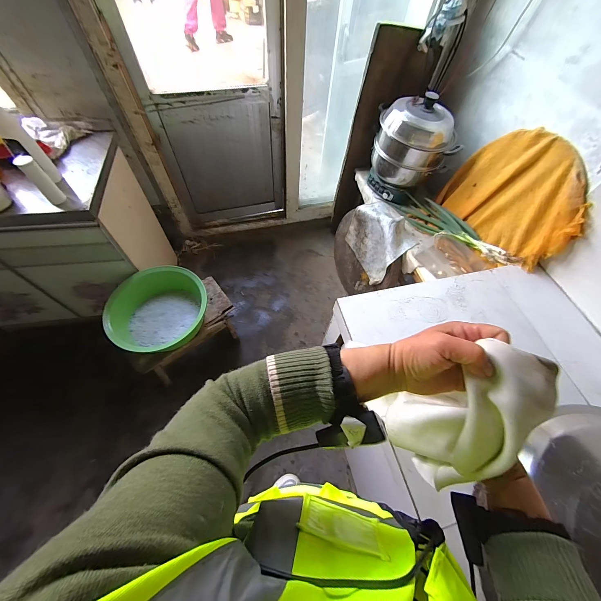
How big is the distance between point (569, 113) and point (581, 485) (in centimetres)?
104.7

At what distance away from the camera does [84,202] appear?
0.80m

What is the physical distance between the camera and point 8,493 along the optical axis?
3.595 feet

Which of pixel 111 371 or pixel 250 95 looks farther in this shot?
pixel 111 371

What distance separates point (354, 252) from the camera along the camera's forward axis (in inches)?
56.57

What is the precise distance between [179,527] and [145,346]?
38.88 inches

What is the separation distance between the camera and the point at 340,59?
1344 mm

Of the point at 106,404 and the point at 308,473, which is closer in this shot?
the point at 308,473

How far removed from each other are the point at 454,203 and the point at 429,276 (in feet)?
1.24

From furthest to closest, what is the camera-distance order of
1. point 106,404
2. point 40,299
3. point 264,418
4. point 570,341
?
point 106,404 → point 40,299 → point 570,341 → point 264,418

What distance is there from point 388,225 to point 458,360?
1.06 m

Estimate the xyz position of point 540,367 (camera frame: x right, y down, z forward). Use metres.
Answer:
(0.210, 0.058, 0.228)

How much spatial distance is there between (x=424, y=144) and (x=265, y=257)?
1061mm

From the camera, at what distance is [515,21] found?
2.921 ft

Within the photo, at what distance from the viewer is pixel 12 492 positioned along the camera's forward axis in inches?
43.39

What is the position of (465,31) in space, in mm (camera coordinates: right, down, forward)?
(663, -1082, 1048)

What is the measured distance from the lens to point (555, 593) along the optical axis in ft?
0.81

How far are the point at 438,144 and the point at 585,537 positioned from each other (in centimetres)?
127.0

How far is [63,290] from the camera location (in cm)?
107.7

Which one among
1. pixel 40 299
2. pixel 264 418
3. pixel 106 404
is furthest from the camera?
pixel 106 404

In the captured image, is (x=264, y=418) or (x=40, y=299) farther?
(x=40, y=299)

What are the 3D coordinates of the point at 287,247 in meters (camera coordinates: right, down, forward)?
(-0.086, -0.356, 1.742)

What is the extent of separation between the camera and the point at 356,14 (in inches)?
47.41
